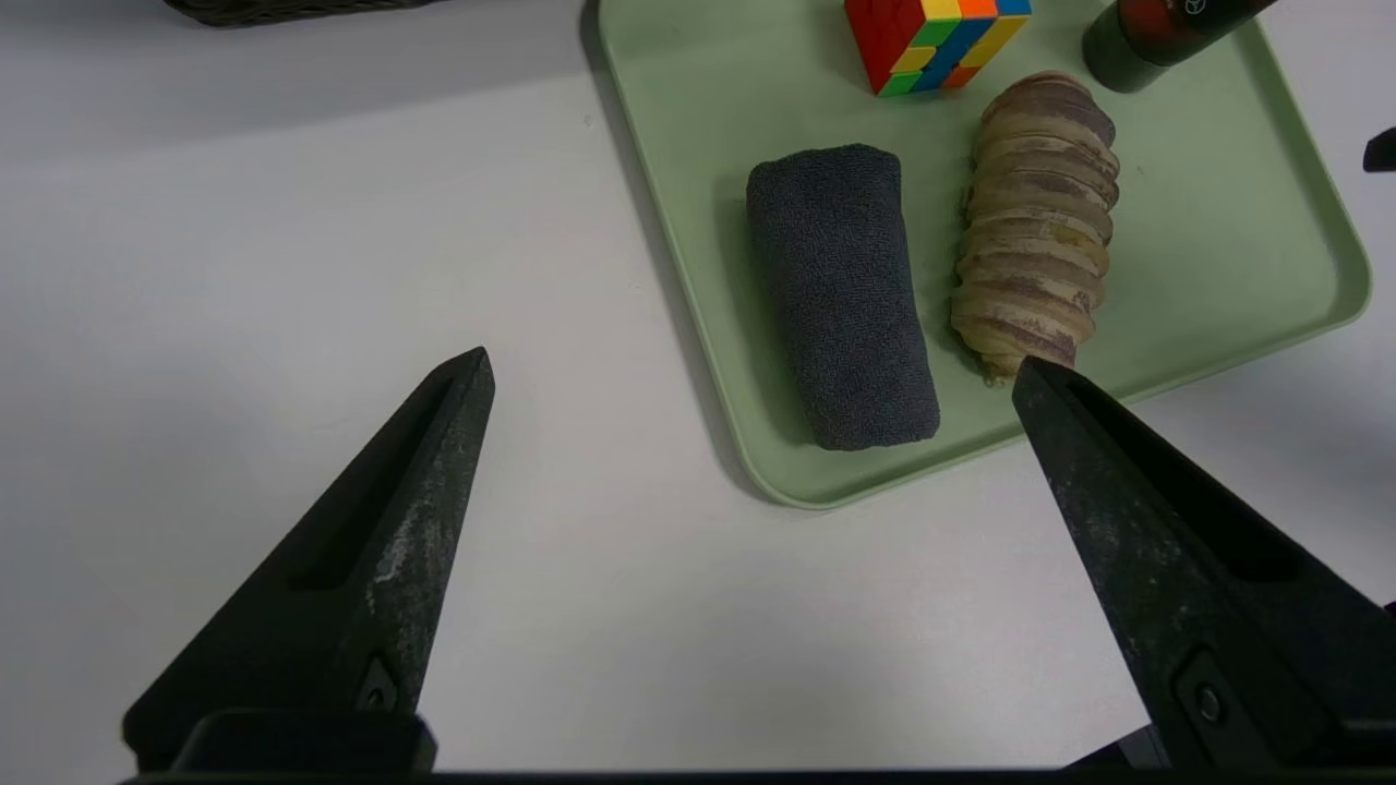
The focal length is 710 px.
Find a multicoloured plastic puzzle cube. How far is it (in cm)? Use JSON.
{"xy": [928, 39], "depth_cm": 31.7}
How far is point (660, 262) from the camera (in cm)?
31.7
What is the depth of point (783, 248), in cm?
28.9
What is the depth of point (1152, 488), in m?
0.087
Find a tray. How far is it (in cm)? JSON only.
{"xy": [1238, 270], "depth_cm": 38.0}
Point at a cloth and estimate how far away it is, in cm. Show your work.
Pixel: (826, 192)
Edge pixels: (817, 150), (865, 447)
Span in pixels = sqrt((865 - 817)^2 + (447 - 150)^2) = 301 px
True span ≈ 12.4 cm
Distance from the camera = focal length * true span / span in pixels = 710 * 12.4 / 301 = 29.2 cm
